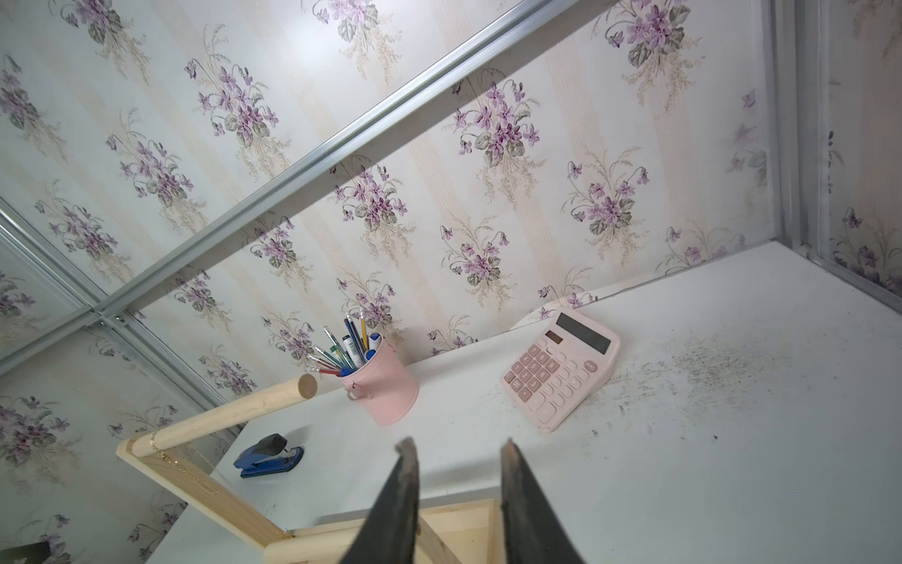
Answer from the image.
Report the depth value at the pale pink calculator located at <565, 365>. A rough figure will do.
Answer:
0.42 metres
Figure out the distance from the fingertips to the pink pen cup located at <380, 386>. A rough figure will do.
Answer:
0.44 metres
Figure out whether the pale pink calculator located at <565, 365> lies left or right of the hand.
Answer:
right
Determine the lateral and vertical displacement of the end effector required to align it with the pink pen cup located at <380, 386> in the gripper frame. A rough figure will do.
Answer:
left: 0.12 metres, down: 0.28 metres
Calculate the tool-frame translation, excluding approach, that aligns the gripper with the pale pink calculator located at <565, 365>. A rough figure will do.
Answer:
right: 0.14 metres, down: 0.19 metres
